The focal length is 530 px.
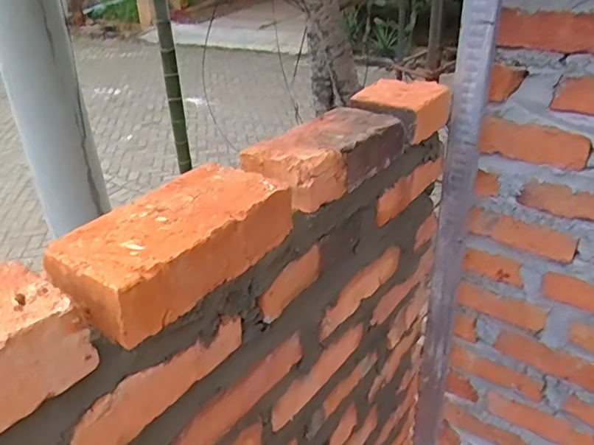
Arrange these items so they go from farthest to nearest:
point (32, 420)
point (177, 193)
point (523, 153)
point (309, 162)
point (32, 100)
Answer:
1. point (32, 100)
2. point (523, 153)
3. point (309, 162)
4. point (177, 193)
5. point (32, 420)

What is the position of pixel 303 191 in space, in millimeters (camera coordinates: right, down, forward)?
(5, -24, 420)

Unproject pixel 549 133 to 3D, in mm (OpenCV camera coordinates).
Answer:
(279, -98, 587)

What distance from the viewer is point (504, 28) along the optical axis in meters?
0.594

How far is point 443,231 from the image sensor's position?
65.5 centimetres

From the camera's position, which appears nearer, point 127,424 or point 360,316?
point 127,424

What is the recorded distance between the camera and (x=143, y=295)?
295 mm

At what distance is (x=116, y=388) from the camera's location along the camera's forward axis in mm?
303

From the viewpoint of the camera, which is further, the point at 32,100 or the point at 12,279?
the point at 32,100

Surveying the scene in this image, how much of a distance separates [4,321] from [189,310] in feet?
0.356

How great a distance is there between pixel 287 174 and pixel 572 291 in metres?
0.433

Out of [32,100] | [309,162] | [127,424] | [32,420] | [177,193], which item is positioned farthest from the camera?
[32,100]

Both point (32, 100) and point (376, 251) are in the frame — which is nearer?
point (376, 251)

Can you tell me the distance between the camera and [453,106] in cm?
59.4

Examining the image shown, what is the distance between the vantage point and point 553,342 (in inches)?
27.33

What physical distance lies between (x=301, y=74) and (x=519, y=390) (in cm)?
146.3

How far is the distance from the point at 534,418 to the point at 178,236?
66.1 centimetres

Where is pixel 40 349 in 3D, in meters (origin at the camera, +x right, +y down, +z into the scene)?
(-0.123, 0.061, 0.254)

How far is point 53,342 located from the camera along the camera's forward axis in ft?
0.846

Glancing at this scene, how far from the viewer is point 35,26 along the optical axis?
160.0cm

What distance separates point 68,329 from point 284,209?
0.178 m

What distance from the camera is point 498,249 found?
0.691 m

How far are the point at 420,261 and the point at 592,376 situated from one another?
27.6 cm
